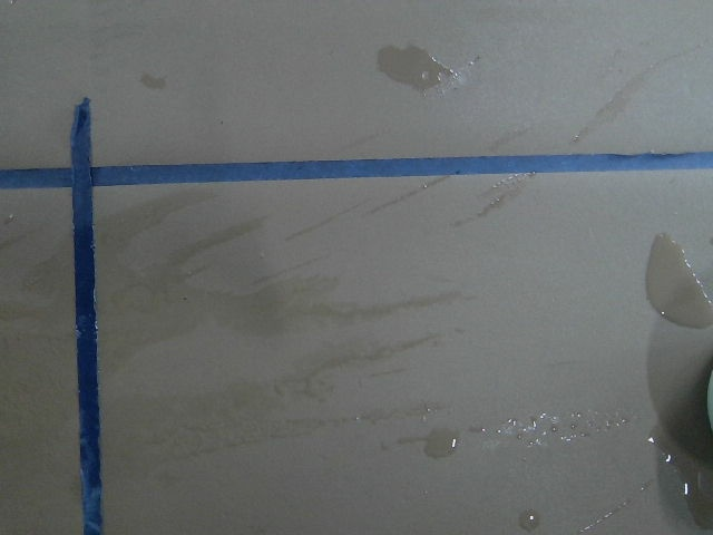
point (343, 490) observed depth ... 0.276 m
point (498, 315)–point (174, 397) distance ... 0.179 m
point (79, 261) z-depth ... 0.266 m
